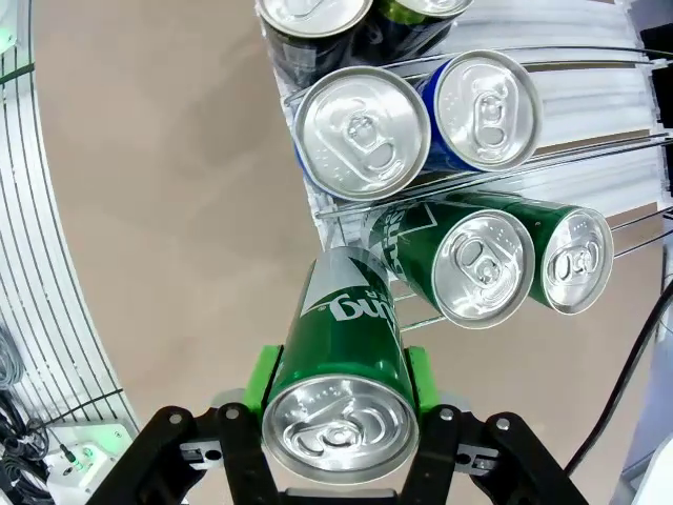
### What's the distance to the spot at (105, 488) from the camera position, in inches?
That's 2.7 inches.

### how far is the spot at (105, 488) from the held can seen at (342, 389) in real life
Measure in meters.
The distance is about 0.070 meters.

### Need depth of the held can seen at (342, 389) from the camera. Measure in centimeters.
Maybe 10.1 centimeters.

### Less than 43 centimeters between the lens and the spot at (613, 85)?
yes

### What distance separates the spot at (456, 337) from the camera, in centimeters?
Somewhere near 31.5 centimeters.

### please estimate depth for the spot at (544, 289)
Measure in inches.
About 6.2 inches from the camera.

